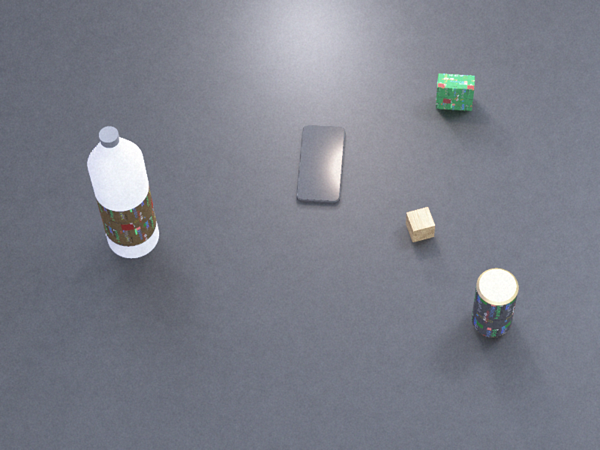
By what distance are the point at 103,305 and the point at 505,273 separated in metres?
0.666

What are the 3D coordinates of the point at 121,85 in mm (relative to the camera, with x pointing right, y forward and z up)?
(-323, 2788, 251)

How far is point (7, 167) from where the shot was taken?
8.879ft

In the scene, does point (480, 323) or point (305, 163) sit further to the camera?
point (305, 163)

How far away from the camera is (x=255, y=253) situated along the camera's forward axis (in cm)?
260.6

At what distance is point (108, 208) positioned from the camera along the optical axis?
2.473 m

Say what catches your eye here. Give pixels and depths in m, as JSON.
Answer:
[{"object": "bottle", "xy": [123, 195], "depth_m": 2.434}, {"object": "block", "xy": [420, 224], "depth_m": 2.581}]

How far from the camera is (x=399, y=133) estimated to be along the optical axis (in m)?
2.720

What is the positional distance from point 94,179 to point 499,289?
0.659 m

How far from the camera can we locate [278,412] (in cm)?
245.8

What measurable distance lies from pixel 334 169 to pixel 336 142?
0.056 meters

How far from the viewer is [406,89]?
9.076 ft

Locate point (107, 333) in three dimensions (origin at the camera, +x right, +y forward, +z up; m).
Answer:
(-0.316, 2.537, -0.178)

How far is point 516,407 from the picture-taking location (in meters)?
2.451

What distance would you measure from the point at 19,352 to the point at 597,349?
941 millimetres

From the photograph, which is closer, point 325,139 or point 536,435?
point 536,435

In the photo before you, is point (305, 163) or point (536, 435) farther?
point (305, 163)

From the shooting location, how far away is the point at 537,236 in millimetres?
2607
